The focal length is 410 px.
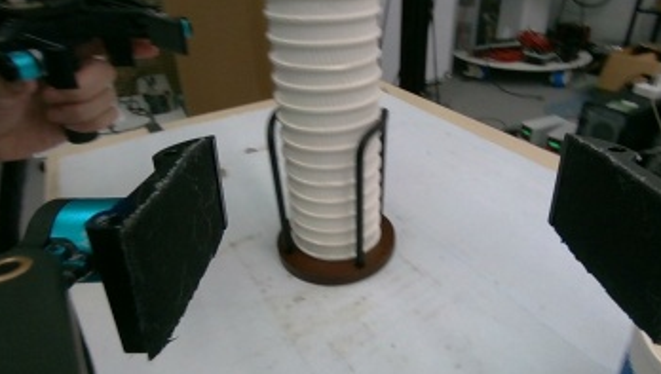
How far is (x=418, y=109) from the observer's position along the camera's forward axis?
0.659 metres

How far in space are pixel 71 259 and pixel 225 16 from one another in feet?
6.429

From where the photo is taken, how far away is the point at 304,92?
0.275m

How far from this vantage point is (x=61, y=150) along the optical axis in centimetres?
59.0

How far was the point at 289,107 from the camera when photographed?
0.940 feet

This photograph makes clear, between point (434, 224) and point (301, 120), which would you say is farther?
point (434, 224)

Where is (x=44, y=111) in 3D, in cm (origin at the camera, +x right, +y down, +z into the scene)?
(-21.1, -5.6, 31.5)

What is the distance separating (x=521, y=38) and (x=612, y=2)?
781mm

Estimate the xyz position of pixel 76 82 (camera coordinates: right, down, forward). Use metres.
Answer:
(-0.165, -0.068, 0.276)

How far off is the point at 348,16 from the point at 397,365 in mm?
226

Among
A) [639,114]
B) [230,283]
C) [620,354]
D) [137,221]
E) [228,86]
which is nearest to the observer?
[137,221]

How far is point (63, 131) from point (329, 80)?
0.211 meters

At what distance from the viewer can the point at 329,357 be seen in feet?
0.919

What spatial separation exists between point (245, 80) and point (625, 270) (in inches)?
79.79

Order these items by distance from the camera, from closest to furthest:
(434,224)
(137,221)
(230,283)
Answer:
1. (137,221)
2. (230,283)
3. (434,224)

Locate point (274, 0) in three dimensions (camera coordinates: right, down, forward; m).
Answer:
(-0.035, -0.117, 0.259)

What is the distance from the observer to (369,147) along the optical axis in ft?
0.988

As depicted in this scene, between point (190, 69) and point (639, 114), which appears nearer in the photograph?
point (639, 114)

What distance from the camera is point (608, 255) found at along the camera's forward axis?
3.20 inches

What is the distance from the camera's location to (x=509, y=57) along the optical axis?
107.67 inches

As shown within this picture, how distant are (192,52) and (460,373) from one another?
1.889m

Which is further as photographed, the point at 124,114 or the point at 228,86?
the point at 124,114

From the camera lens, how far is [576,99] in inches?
96.75
